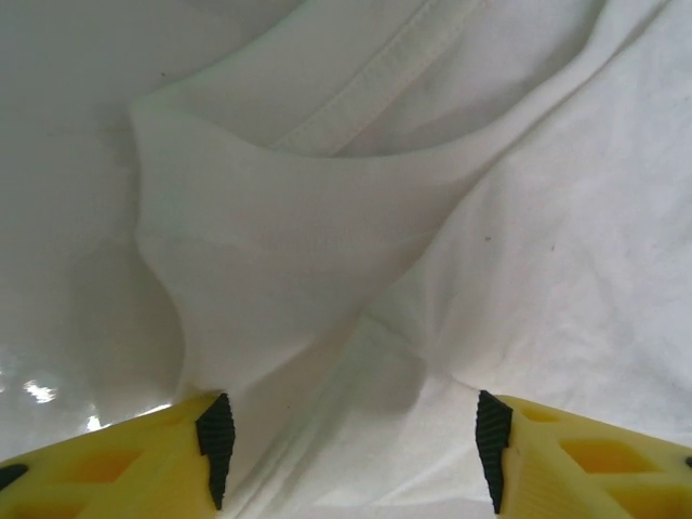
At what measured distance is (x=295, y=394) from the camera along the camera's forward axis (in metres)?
0.111

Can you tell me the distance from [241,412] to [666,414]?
16.9cm

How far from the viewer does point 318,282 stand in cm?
10.6

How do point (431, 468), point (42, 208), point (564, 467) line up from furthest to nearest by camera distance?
point (431, 468) > point (42, 208) > point (564, 467)

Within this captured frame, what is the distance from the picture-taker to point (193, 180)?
0.091 metres

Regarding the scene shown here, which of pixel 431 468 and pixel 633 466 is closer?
pixel 633 466

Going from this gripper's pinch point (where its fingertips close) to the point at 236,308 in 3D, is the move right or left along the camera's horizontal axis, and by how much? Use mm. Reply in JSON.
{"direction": "left", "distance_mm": 28}

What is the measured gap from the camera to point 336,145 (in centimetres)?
9.9

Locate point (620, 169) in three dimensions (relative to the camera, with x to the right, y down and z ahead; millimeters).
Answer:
(85, -28, 131)

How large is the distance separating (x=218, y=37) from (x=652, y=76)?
125 millimetres

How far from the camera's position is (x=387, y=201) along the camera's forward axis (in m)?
0.107

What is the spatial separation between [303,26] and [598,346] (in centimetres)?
13.7

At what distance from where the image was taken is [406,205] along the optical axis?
0.109m

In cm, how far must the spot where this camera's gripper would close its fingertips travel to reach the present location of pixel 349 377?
2.2

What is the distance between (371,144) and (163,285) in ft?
0.190

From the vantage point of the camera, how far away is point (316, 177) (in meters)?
0.100

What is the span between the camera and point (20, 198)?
81 mm

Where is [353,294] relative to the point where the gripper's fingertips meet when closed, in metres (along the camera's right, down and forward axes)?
(0.000, -0.026, 0.016)

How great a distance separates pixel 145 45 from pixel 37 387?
0.075 meters

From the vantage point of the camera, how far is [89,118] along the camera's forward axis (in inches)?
3.23

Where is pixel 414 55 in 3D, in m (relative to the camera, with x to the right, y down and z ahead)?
(0.016, -0.048, 0.100)

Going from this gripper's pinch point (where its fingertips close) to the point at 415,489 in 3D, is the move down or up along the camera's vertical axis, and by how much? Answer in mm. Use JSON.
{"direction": "down", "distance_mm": 38}

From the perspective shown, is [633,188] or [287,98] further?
[633,188]

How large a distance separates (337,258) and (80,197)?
0.057 meters

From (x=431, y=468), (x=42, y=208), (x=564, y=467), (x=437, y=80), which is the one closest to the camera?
(x=564, y=467)

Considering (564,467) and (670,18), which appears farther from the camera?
(670,18)

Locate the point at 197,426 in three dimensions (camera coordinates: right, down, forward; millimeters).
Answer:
(-27, 30, 76)
